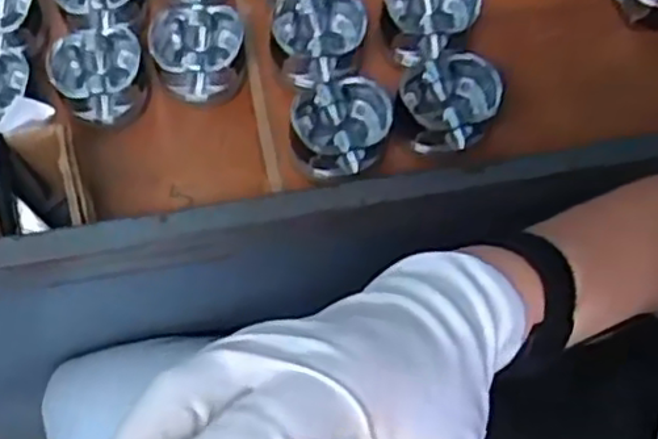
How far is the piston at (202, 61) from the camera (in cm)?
72.6
